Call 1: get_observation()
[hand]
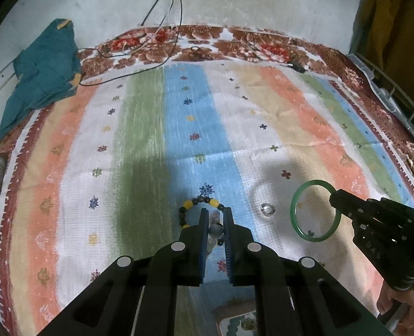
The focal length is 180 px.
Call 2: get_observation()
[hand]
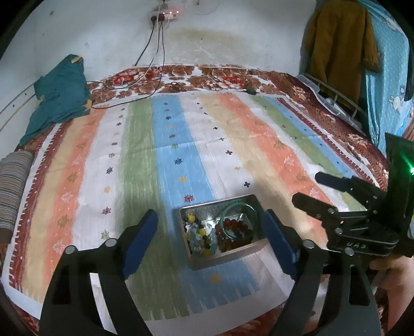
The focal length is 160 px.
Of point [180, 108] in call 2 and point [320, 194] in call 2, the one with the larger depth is point [180, 108] in call 2.
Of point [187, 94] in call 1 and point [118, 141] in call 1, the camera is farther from point [187, 94] in call 1.
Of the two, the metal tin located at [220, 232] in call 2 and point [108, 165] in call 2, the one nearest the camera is the metal tin located at [220, 232] in call 2.
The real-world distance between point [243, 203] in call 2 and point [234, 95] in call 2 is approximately 67 cm.
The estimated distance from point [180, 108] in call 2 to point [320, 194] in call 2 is 58 cm.
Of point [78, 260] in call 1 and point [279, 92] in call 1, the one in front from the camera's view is point [78, 260] in call 1.
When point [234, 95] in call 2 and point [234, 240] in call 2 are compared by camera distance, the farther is point [234, 95] in call 2.
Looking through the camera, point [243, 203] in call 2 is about 28 cm away.
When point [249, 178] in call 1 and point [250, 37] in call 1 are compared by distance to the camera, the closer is point [249, 178] in call 1.
